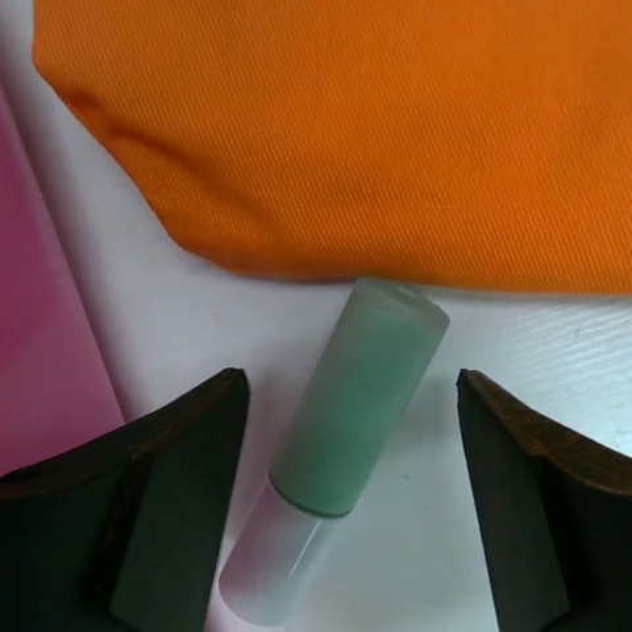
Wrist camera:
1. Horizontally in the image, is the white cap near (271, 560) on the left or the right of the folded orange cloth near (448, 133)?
left
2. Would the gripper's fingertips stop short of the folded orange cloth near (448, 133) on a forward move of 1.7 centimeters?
yes
